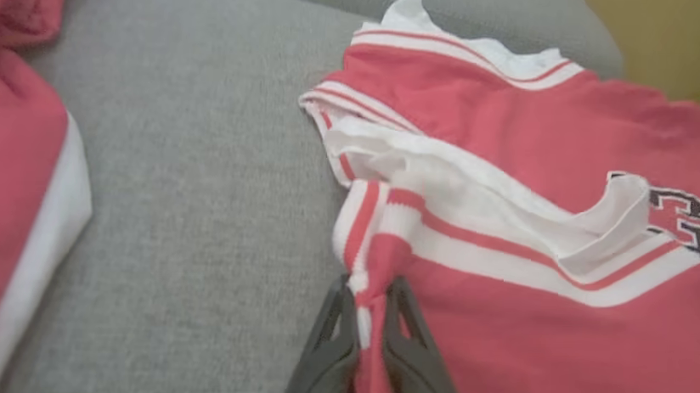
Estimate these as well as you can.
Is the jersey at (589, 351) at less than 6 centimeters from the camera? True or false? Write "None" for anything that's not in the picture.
False.
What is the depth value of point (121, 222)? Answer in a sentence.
That's 13.3 centimeters.
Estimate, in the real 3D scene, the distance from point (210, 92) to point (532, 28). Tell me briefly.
approx 45.2 centimeters
